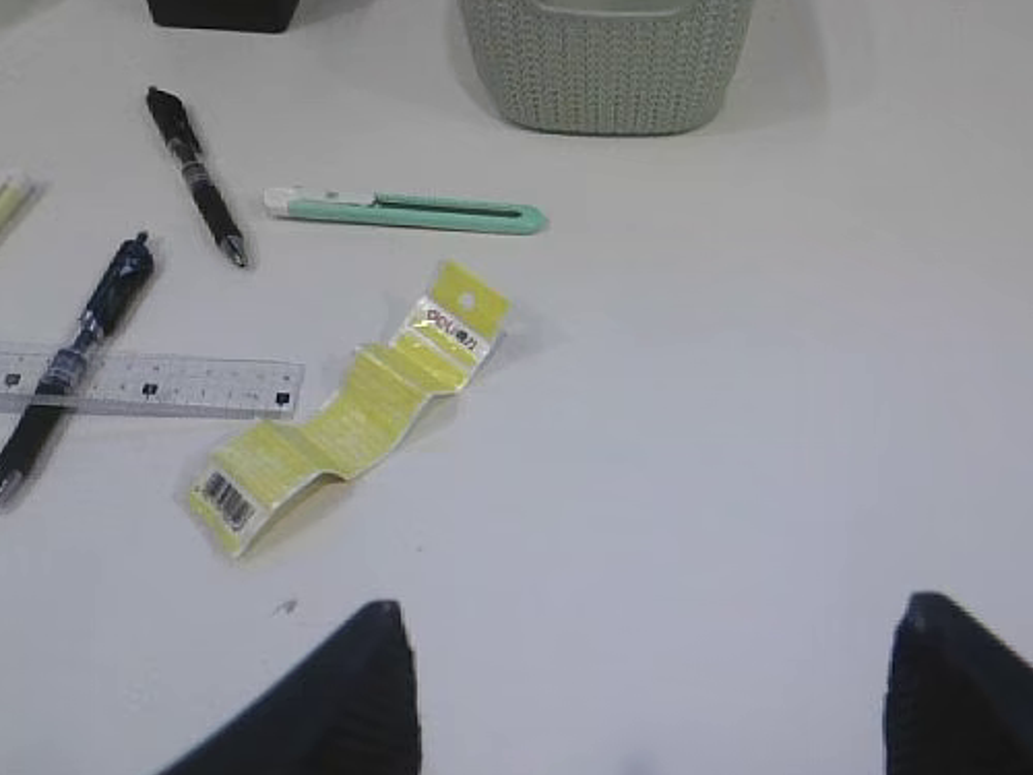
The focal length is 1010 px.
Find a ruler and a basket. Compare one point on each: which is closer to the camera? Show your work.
Ruler: at (127, 381), depth: about 41.2 cm
Basket: at (591, 44), depth: about 47.7 cm
Comparison: 41.2 < 47.7
Closer to the camera: ruler
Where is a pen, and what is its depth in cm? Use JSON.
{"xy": [127, 275], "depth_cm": 44.3}
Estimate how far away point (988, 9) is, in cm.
63.3
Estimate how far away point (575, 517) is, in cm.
39.2
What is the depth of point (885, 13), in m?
0.625
